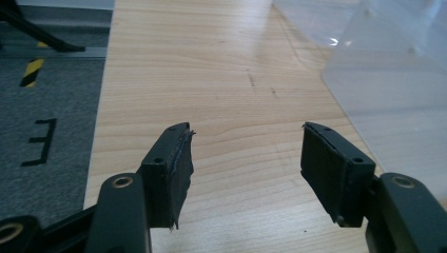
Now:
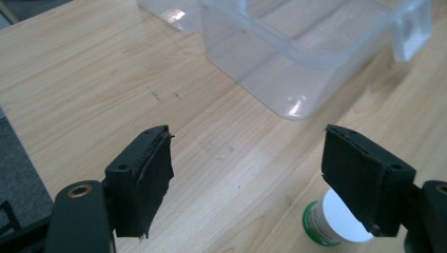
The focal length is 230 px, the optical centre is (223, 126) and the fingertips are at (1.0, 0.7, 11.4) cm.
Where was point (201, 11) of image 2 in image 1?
[353, 19]
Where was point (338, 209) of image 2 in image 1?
out of view
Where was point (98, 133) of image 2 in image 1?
[177, 82]
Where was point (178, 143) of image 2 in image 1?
[253, 137]
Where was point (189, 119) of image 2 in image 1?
[276, 121]
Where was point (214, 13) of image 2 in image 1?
[374, 28]
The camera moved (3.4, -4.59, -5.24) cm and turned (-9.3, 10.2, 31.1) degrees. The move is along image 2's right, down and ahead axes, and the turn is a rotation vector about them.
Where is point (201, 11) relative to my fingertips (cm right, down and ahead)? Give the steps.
Match in image 1: (353, 19)
Lens distortion: small
Without the rotation = (353, 19) rotated by (9.3, -10.2, -31.1) degrees = (231, -67)
Disparity in y = -67 - 11 = -78 px
Pixels from centre = -67 - 126 = -193 px
Depth = (focal length · move down - pixels from centre · move ahead) / disparity = (230 · (-4.59) - (-193) · (-5.24)) / (-78) = (-1055.7 - 1011.32) / (-78) = -2067.02 / (-78) = 26.5 cm
Right of the camera ≈ -2.5 cm
Down from the camera ≈ -13.5 cm
From the fingertips = (right, down, depth) - fingertips = (-2.5, -13.5, 26.5) - (1.0, 0.7, 11.4) = (-3.5, -14.2, 15.1) cm
If I closed now, would that point be between the fingertips? no
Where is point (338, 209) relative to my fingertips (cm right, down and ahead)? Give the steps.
Match in image 1: out of view, so can't triangulate
Depth ≈ 16.5 cm
Right of the camera ≈ 8.4 cm
Down from the camera ≈ 6.0 cm
From the fingertips = (right, down, depth) - fingertips = (8.4, 6.0, 16.5) - (1.0, 0.7, 11.4) = (7.4, 5.3, 5.1) cm
If I closed now, would that point be between the fingertips? no
